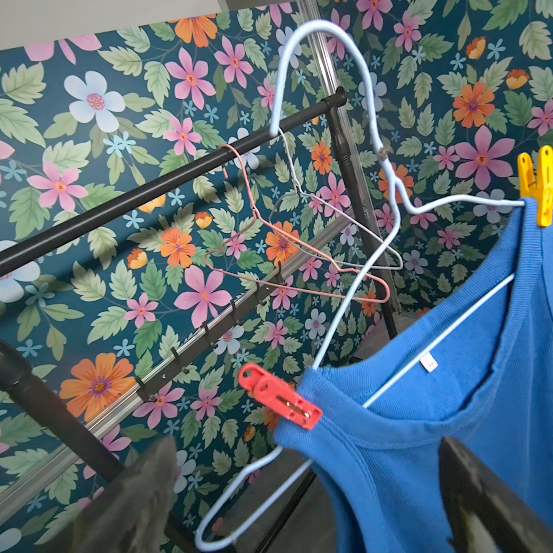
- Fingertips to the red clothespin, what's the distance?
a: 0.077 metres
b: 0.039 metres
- a
